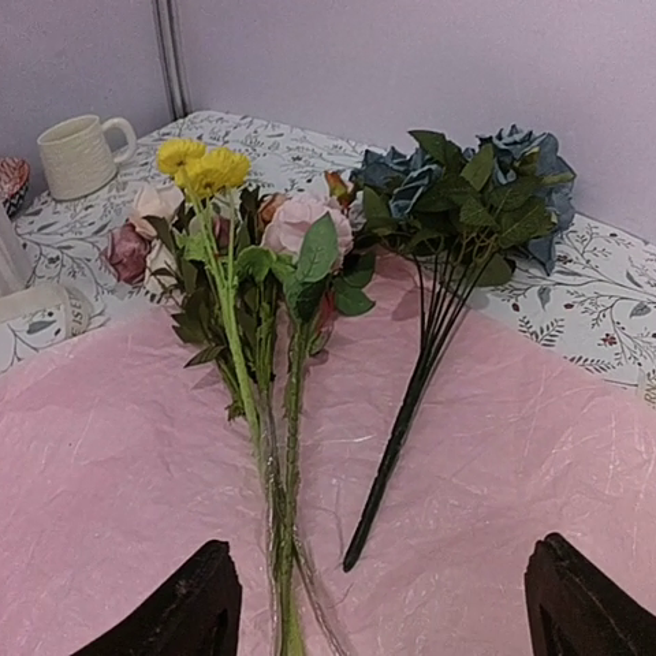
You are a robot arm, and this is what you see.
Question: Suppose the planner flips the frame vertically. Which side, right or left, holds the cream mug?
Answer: Left.

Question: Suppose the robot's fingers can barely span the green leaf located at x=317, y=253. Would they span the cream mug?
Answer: No.

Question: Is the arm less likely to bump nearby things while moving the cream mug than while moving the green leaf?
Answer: No.

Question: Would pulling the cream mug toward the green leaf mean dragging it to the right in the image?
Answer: Yes.

